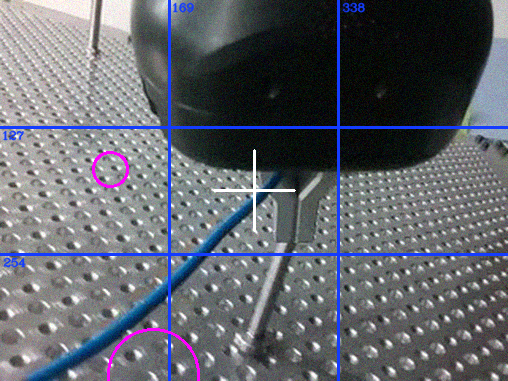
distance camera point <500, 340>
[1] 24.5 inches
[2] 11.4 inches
2
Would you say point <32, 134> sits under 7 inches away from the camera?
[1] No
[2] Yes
1
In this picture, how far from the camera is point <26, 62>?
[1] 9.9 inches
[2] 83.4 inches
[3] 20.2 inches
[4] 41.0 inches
3
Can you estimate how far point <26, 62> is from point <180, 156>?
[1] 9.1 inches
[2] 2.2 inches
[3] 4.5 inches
1
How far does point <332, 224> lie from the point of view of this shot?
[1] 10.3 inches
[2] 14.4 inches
2
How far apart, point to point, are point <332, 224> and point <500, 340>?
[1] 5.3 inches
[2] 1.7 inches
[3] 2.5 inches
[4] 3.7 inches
1
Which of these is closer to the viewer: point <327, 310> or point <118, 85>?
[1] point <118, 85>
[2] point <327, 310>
2
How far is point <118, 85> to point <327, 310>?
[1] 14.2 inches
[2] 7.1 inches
1
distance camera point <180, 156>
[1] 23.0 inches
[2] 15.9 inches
2
